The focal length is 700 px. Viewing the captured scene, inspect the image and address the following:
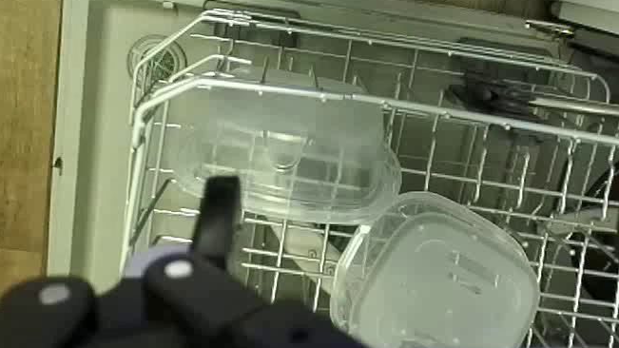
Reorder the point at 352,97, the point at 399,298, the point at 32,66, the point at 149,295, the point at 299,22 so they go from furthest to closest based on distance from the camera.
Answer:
the point at 32,66 > the point at 299,22 > the point at 399,298 > the point at 352,97 > the point at 149,295

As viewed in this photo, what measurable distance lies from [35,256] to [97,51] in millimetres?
439

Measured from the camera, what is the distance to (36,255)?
3.939 ft

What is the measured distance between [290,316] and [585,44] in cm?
88.6

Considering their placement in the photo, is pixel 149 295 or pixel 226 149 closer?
pixel 149 295

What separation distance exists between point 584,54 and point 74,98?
690mm

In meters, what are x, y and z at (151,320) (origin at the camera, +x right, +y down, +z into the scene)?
(-0.025, 0.024, 0.113)

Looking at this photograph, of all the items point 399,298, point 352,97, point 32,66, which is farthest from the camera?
point 32,66

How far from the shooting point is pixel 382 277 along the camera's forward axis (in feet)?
1.870

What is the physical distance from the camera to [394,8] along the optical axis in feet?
3.212

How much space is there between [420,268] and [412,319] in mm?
43

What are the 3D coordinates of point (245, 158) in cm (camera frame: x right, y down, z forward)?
(-4.4, -1.1, 47.5)

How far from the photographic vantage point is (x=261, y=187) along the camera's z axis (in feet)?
1.563

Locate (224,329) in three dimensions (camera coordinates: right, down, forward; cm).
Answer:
(-1.1, 2.1, 9.5)

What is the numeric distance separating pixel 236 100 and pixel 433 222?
201mm

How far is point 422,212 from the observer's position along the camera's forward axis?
0.584 meters

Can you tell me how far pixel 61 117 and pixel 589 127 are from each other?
0.685m

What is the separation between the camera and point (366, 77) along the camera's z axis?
876 mm

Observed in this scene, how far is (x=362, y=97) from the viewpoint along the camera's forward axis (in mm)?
450

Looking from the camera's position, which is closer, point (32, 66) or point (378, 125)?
point (378, 125)

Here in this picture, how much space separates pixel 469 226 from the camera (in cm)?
58.2

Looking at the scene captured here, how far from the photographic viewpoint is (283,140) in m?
0.474

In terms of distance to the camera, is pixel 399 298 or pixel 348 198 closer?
pixel 348 198
